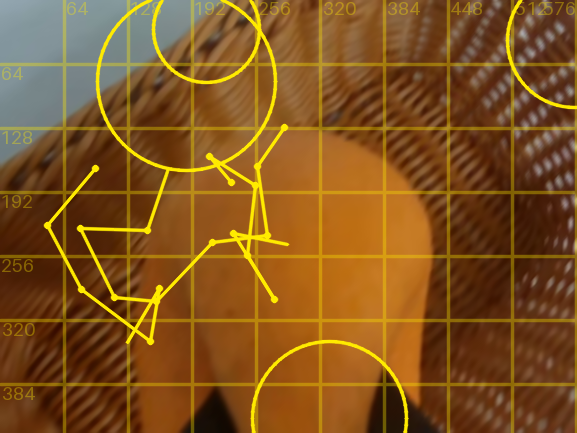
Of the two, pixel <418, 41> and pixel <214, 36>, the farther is pixel <418, 41>.
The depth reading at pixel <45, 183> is 19.2 cm.
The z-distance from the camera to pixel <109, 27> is 28.5 cm.
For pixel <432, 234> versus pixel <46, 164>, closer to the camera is pixel <46, 164>.
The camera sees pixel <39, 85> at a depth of 27.9 cm.
